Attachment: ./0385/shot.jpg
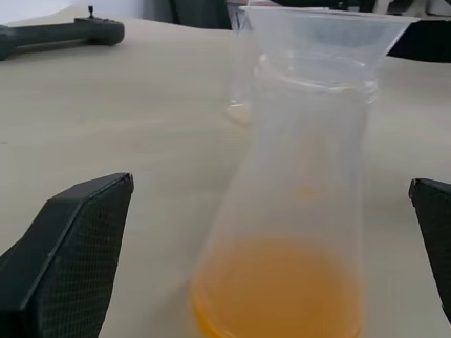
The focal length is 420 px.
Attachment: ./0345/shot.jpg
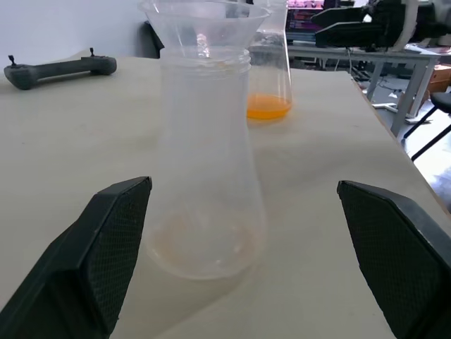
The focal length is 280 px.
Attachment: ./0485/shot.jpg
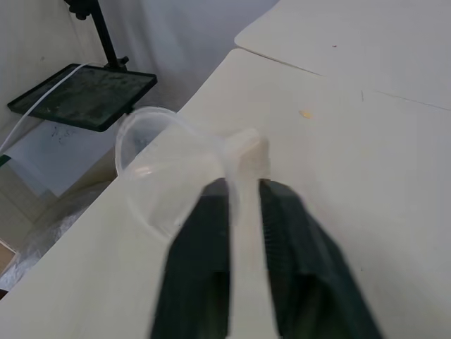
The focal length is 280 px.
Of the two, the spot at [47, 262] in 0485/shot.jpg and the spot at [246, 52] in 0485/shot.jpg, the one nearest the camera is the spot at [47, 262] in 0485/shot.jpg.
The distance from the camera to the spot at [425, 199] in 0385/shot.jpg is 9 cm.
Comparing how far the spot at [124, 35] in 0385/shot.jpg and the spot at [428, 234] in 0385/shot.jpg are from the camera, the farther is the spot at [124, 35] in 0385/shot.jpg.
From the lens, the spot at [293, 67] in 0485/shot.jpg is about 22 cm away.
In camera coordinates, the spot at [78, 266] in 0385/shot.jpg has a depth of 7 cm.
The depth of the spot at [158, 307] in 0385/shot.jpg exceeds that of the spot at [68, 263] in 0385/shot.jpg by 14 cm.
